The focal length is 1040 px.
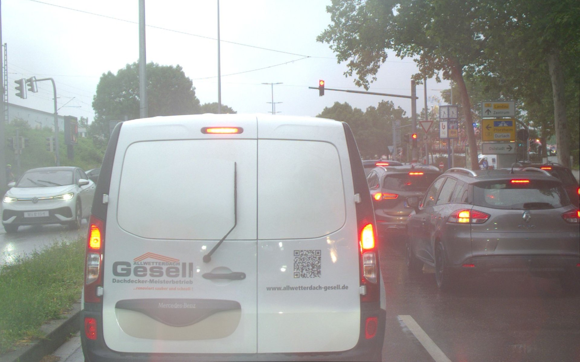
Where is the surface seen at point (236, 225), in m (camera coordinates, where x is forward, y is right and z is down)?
(5.60, -0.28, 0.26)

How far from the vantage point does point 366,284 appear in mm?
5629

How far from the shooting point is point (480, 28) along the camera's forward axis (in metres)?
44.0

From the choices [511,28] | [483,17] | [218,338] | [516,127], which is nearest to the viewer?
[218,338]

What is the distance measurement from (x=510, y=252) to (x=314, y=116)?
6107 millimetres

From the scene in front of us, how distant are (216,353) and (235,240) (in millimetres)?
620

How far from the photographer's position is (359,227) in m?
5.65

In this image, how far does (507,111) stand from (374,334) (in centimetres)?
3908

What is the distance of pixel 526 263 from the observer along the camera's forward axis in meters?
11.4

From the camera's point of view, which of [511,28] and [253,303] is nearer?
[253,303]

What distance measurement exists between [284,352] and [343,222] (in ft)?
2.51

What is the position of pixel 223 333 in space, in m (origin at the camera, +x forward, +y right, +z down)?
(5.54, -0.34, 0.83)

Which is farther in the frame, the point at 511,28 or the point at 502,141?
the point at 502,141

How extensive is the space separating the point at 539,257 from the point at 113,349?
684 centimetres

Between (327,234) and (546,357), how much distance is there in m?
6.58

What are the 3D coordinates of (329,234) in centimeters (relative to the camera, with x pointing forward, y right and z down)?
(563, 23, 31)

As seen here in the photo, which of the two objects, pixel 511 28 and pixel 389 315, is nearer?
pixel 389 315

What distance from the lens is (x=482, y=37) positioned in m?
38.2

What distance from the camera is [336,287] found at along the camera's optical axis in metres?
5.61

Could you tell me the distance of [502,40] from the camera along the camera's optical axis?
126ft

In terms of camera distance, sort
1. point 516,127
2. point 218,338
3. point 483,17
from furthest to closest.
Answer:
point 516,127
point 483,17
point 218,338

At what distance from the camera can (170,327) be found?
556cm

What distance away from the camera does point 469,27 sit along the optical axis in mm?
36032
